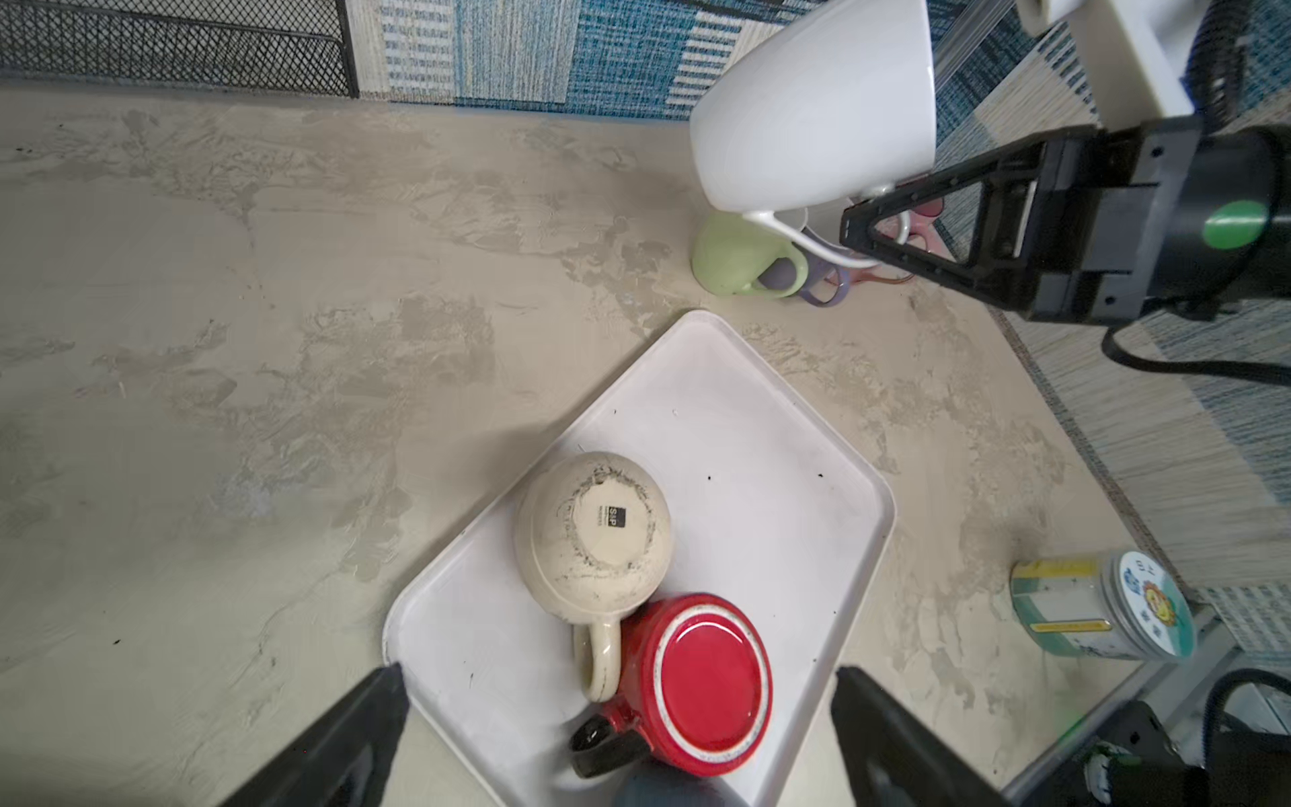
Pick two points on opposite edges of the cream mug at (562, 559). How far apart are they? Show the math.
Physical size ≈ 8.6 cm
Opposite edges: (514, 539), (649, 596)
Size in pixels = √((649 − 514)² + (596 − 539)²) = 147 px
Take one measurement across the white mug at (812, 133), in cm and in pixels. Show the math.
Physical size ≈ 10.9 cm
Opposite edges: (690, 133), (935, 133)
Size in pixels = 935 − 690 = 245 px
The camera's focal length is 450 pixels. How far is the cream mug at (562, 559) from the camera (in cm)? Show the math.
Depth = focal length × physical size / size in pixels = 450 × 8.6 / 147 = 26.3 cm
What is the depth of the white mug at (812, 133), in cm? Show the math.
Depth = focal length × physical size / size in pixels = 450 × 10.9 / 245 = 20.0 cm
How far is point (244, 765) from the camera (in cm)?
24.4
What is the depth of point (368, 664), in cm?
27.6
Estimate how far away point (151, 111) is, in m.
0.383
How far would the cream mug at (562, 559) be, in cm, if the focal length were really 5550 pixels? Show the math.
Depth = focal length × physical size / size in pixels = 5550 × 8.6 / 147 = 324.7 cm
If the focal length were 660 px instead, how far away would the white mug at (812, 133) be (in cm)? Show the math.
Depth = focal length × physical size / size in pixels = 660 × 10.9 / 245 = 29.4 cm
